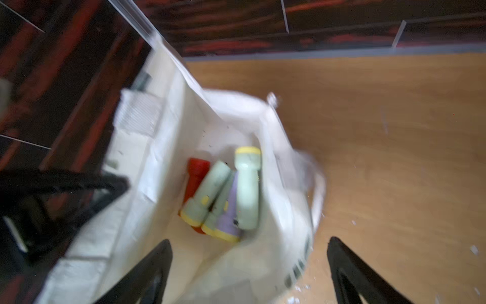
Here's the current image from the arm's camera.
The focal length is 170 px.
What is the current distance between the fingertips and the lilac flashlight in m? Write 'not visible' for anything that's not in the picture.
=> 0.202
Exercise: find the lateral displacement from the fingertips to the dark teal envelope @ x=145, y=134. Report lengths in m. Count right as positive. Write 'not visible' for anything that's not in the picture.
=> not visible
